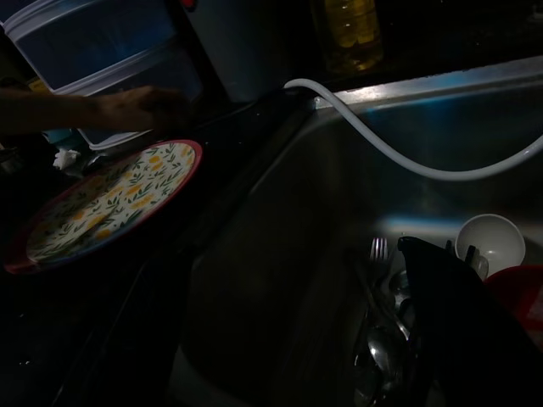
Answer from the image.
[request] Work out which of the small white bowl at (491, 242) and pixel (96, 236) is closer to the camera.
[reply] pixel (96, 236)
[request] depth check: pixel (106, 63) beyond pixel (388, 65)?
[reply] Yes
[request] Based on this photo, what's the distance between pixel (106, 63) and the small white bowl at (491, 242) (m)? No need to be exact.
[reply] 0.56
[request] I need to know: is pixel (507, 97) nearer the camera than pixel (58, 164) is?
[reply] Yes
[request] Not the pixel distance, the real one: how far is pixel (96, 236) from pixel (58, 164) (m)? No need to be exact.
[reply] 0.38
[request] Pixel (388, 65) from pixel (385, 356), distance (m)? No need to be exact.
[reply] 0.33
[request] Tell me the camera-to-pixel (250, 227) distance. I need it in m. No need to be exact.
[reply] 0.33
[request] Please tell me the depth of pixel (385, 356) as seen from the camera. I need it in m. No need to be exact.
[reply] 0.34
